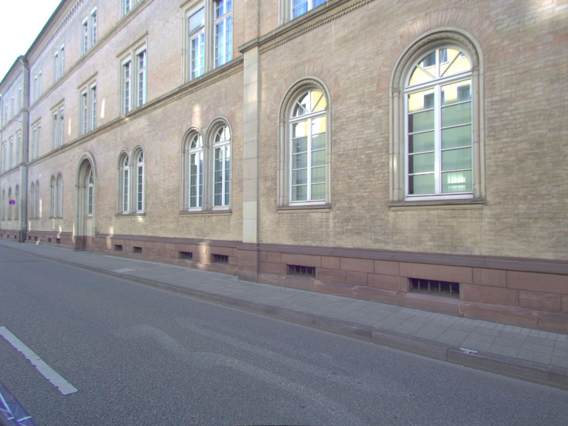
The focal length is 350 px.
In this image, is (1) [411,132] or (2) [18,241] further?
(2) [18,241]

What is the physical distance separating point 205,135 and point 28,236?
22996 millimetres

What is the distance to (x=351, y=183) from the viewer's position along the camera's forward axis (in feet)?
23.2

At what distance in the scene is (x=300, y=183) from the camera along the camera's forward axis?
8.92 meters

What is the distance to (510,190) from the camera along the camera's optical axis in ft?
17.3

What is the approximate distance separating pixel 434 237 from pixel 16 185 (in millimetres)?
33194

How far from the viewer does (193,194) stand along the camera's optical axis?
40.0 ft

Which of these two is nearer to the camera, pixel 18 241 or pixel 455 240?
pixel 455 240

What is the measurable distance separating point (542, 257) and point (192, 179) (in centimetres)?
1002

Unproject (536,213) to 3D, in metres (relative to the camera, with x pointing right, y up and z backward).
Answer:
(3.55, -0.01, -5.06)

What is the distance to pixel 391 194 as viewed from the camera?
651cm

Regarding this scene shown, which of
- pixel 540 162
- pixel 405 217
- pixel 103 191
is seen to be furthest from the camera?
pixel 103 191

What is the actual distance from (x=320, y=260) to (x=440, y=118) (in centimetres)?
346

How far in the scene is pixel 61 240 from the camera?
20.6 metres

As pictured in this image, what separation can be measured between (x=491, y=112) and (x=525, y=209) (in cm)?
150

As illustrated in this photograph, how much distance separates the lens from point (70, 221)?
65.1ft

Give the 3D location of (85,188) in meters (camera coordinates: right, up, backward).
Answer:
(-11.00, 1.31, -19.36)

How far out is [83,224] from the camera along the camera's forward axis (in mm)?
19292

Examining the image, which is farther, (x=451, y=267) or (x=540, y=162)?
(x=451, y=267)

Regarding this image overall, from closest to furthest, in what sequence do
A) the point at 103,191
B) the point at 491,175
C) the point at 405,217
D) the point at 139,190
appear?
the point at 491,175 → the point at 405,217 → the point at 139,190 → the point at 103,191

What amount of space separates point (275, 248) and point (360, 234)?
7.51 feet

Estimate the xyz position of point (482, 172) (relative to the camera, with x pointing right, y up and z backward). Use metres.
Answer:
(3.04, 0.61, -5.49)

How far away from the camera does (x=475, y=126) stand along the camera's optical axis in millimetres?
5695
